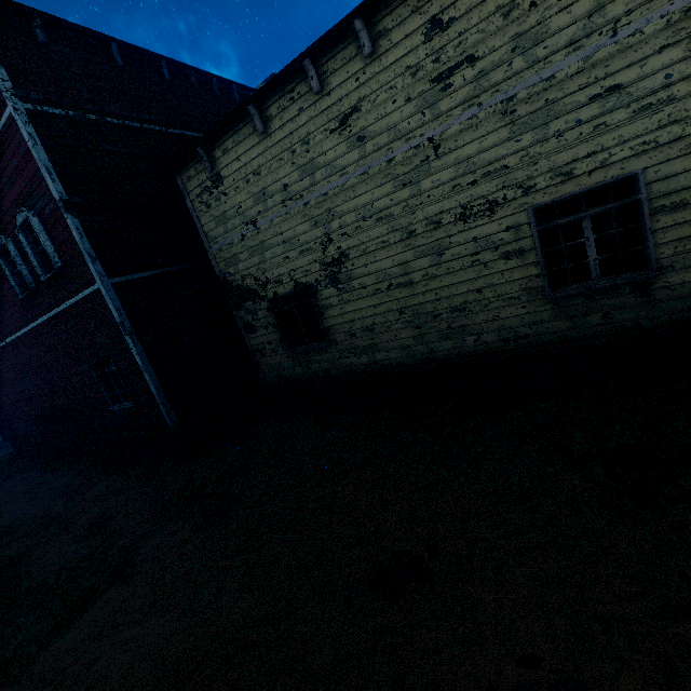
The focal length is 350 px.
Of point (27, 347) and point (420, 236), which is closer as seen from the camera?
point (420, 236)

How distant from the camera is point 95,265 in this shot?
8.17 m

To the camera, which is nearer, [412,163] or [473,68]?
[473,68]

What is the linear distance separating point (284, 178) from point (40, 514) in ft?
35.9

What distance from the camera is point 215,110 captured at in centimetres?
1217

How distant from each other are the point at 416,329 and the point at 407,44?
480 cm

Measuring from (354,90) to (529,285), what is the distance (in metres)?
4.60

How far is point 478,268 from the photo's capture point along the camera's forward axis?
6191 millimetres

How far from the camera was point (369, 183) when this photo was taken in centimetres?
656

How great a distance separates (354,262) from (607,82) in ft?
15.1

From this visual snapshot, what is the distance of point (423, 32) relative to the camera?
17.6 feet

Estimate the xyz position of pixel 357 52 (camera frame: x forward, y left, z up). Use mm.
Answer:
(5863, -211, 4975)

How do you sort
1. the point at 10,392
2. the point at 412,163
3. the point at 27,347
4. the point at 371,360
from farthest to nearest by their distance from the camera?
the point at 10,392, the point at 27,347, the point at 371,360, the point at 412,163

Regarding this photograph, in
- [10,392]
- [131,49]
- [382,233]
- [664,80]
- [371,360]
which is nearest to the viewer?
[664,80]

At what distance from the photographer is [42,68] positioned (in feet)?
26.2

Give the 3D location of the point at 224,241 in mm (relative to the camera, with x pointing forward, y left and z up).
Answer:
(8773, 3084, 2646)

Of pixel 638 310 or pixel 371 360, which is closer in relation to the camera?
pixel 638 310

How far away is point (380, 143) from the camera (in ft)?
20.4

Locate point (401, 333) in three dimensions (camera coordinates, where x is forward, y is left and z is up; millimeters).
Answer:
(7371, -1186, 265)

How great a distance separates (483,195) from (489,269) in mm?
1225

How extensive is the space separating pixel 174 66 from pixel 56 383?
11.2 metres

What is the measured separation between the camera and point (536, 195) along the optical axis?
17.8 feet

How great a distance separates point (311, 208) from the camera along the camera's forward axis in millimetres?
7328
